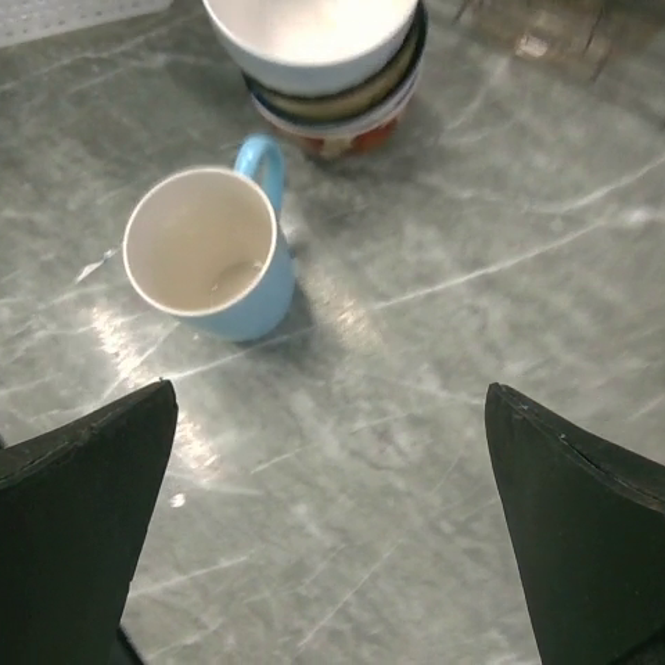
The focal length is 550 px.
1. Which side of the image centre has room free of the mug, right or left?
Right
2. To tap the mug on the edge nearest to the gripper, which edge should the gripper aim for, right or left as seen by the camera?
Right
